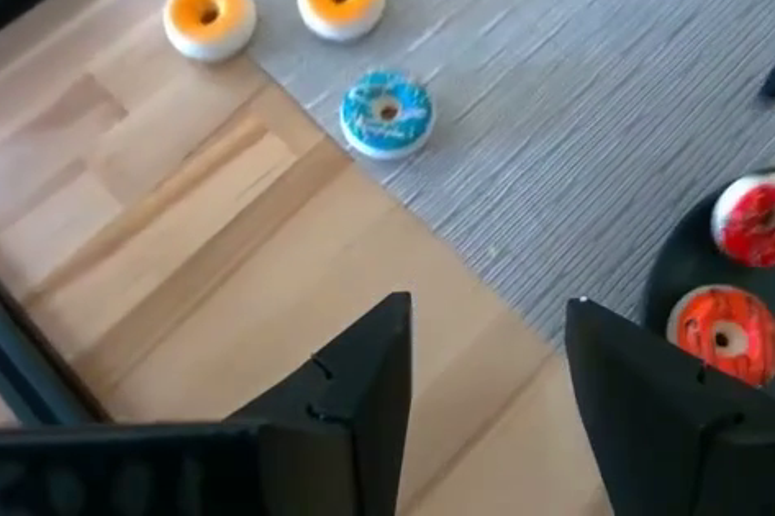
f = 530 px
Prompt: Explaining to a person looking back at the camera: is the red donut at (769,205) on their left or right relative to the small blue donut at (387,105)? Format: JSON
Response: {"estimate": "left"}

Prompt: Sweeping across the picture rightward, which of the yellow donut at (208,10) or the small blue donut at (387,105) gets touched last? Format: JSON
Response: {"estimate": "the small blue donut"}

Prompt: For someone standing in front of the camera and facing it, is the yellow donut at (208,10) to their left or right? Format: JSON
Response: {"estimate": "right"}

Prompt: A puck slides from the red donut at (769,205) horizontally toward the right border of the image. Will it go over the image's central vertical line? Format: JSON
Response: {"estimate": "no"}

